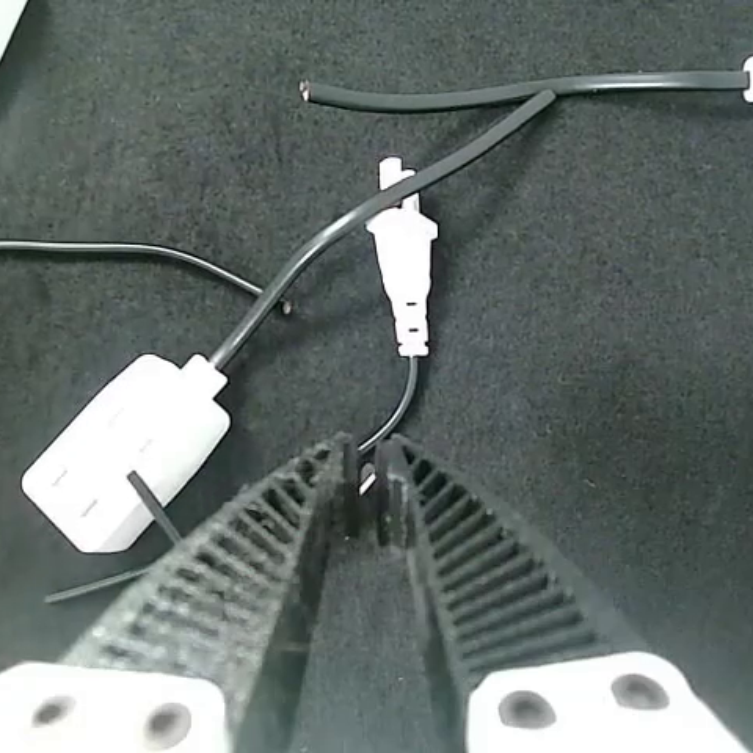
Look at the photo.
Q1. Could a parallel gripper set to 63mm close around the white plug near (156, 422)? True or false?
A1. True

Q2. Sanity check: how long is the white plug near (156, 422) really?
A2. Around 55mm

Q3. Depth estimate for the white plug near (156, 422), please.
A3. Around 184mm

